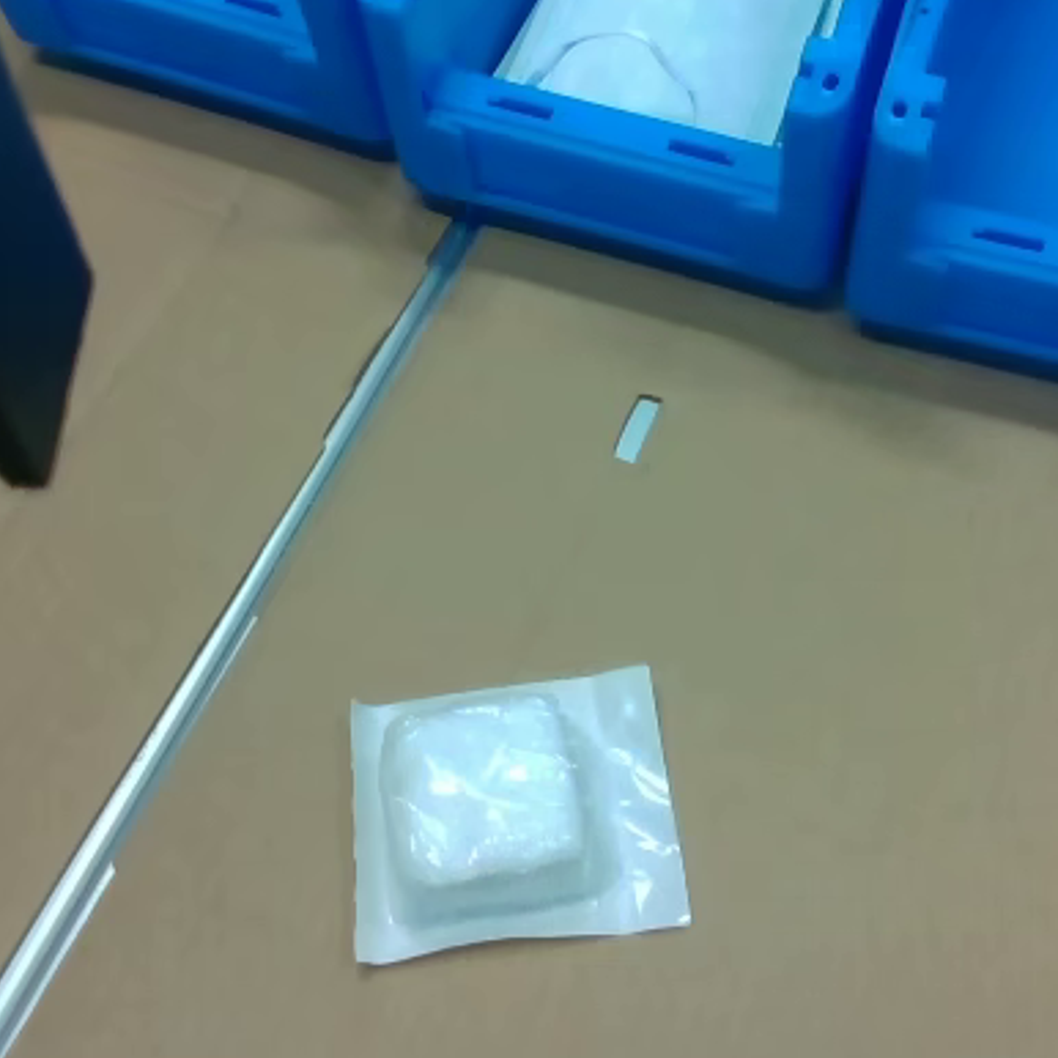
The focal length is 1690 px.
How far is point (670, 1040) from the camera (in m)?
0.422
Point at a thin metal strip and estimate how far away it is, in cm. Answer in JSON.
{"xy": [83, 881], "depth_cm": 44.4}
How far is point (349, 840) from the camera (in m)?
0.451
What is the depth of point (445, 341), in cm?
55.2
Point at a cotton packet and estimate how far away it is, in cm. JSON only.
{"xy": [516, 815], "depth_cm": 42.6}
